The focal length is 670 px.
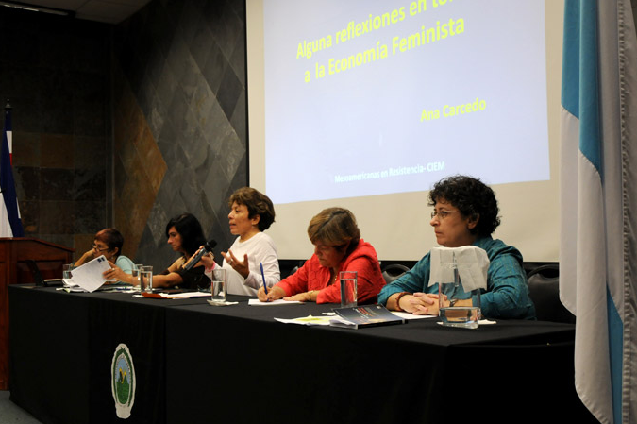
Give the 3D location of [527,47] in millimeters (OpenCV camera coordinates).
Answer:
(964, -759, 3075)

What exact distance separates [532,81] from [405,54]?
0.88 m

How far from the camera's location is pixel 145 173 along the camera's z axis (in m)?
6.69

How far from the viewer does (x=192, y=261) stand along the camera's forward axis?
3085 millimetres

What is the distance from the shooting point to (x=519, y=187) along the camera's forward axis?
313 cm

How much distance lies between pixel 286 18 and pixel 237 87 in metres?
0.84

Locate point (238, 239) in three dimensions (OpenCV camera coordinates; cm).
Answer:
(-45, 15, 379)

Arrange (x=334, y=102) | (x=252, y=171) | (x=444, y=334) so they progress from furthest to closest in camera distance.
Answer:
1. (x=252, y=171)
2. (x=334, y=102)
3. (x=444, y=334)

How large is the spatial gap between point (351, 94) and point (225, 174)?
174 cm

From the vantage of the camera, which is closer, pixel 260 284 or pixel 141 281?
pixel 141 281

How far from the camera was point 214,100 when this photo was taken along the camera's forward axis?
222 inches

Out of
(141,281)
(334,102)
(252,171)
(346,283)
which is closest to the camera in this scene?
(346,283)

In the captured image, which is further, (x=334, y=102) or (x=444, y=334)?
(x=334, y=102)

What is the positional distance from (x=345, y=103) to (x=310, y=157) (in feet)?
1.58

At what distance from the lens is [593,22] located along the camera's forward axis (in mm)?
1529

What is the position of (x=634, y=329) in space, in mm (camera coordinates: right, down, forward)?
(707, 262, 1493)

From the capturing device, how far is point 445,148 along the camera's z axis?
11.3 ft

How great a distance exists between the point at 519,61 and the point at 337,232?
1241mm

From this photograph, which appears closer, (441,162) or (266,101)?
(441,162)

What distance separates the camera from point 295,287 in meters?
3.12

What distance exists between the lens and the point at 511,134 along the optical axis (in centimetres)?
313

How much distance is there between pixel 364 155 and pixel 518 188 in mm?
1119

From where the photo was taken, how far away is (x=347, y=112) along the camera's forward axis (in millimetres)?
4136
